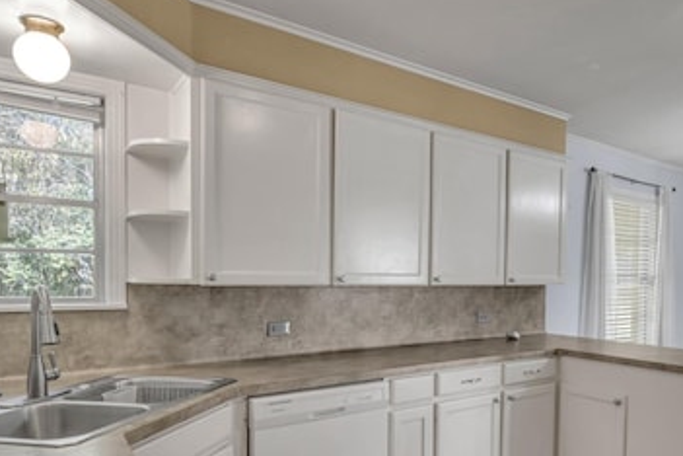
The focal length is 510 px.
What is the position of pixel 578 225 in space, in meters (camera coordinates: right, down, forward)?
(2.00, -0.03, 3.96)

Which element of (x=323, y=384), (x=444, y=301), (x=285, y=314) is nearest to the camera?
(x=323, y=384)

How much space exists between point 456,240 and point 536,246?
0.70 meters

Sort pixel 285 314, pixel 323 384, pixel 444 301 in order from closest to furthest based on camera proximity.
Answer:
pixel 323 384, pixel 285 314, pixel 444 301

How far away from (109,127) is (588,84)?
256cm

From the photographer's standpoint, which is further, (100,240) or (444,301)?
(444,301)

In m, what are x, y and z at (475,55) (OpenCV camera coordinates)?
(0.75, -0.93, 2.73)

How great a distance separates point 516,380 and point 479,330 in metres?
0.64

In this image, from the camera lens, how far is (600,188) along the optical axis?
156 inches

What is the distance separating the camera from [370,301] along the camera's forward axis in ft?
9.72

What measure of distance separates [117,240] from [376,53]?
5.13 ft

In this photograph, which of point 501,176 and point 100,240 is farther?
point 501,176

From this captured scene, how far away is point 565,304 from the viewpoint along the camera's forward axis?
12.7 ft

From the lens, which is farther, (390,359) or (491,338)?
(491,338)

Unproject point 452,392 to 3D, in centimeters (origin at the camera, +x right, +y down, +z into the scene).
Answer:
(58, 85, 250)

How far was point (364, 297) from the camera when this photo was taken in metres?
2.95

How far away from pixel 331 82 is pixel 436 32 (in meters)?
0.58

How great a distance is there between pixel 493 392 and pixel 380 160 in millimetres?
1400

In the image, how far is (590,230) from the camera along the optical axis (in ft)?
12.9

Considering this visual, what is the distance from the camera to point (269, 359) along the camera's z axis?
2.61 meters

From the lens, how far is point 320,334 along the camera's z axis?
2802 millimetres

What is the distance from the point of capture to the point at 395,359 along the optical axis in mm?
2539

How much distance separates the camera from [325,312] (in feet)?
9.28
